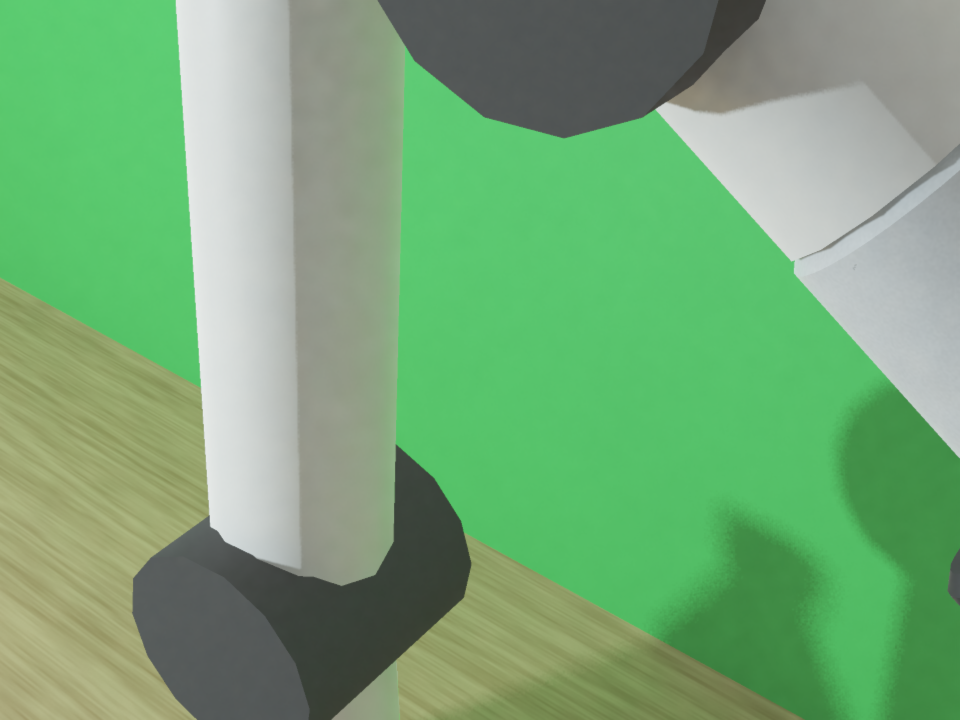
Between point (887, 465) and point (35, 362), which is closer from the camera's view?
point (887, 465)

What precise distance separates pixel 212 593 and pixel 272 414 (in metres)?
0.07

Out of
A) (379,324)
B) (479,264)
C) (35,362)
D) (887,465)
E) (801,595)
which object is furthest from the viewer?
(35,362)

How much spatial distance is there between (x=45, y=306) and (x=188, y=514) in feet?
0.88

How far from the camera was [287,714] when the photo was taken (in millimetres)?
462

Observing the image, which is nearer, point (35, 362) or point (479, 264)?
point (479, 264)

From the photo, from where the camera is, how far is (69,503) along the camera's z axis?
2.841 ft

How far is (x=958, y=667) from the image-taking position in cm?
64.2

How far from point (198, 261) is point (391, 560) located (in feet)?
0.39

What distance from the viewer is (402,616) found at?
0.48 meters

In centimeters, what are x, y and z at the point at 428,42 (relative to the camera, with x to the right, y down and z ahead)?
(-0.9, -5.5, 26.9)

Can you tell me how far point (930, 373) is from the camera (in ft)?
0.87

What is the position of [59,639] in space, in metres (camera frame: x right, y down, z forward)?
(-0.211, 0.140, 0.771)

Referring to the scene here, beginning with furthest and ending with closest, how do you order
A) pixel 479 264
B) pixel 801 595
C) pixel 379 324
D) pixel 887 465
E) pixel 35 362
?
pixel 35 362 → pixel 479 264 → pixel 801 595 → pixel 887 465 → pixel 379 324

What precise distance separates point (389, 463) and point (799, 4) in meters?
0.24

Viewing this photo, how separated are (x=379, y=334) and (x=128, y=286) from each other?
1.917 feet

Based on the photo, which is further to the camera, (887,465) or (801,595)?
(801,595)

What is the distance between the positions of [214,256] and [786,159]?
0.19 meters

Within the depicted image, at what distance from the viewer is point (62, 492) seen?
0.88 meters

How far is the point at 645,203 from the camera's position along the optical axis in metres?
0.65

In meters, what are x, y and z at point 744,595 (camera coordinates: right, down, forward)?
(0.122, 0.109, 0.711)

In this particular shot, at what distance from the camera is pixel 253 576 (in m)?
0.45

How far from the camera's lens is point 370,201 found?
0.40 meters
